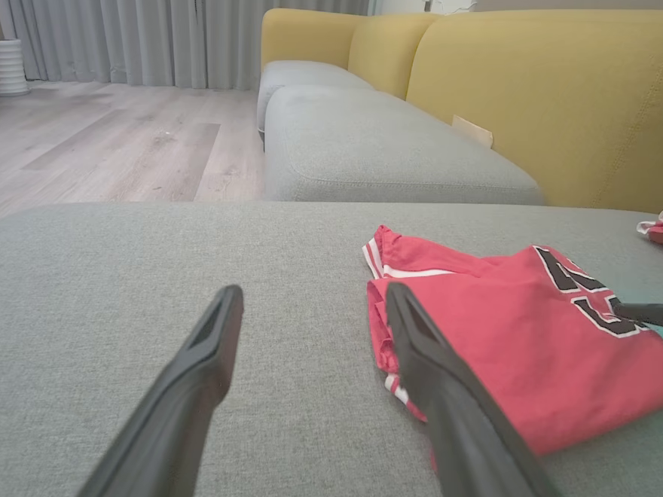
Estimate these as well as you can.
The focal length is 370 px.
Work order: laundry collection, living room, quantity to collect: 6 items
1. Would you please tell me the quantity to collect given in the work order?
The work order gives a quantity of 6 items.
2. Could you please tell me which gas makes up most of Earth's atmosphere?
Nitrogen
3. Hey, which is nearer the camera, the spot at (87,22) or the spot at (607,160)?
the spot at (607,160)
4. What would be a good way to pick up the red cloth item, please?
Pinch a raised fold gently and lift it slowly so the fabric doesn't snag or drag.
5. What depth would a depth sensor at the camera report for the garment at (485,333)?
23.7 centimetres
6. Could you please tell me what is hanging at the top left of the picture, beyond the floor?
Grey curtains
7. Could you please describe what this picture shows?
A two-pronged gripper is held over a grey cushioned surface with a piece of red fabric on it, with a yellow and grey sofa, a wooden floor and grey curtains behind.
